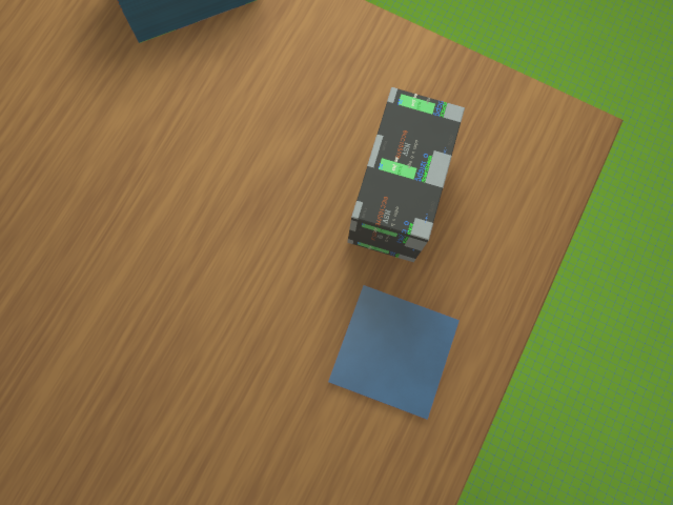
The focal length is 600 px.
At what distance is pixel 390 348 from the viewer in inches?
20.88

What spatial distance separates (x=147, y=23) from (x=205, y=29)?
5.7cm

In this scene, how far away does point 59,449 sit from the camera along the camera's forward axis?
0.51m

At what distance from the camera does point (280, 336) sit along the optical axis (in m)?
0.54

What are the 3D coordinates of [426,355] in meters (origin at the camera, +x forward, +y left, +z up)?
(0.530, -0.079, -0.090)

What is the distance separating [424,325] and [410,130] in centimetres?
17.1

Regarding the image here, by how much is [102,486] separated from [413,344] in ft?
0.95

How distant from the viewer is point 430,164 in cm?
48.9

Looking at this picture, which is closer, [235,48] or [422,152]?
[422,152]

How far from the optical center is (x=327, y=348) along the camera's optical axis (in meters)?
0.53

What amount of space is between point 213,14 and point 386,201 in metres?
0.28

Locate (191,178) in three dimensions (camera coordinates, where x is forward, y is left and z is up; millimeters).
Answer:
(567, 136, 70)

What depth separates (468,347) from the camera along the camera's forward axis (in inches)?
21.12

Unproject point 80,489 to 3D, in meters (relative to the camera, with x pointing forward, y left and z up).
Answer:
(0.502, 0.213, -0.197)

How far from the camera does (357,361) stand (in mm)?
527

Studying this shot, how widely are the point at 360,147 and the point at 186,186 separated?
0.17m

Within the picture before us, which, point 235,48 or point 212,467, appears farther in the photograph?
point 235,48

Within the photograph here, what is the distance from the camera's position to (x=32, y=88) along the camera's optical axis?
585 millimetres

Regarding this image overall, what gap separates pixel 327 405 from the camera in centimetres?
52.2

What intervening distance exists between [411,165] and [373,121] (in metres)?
0.12
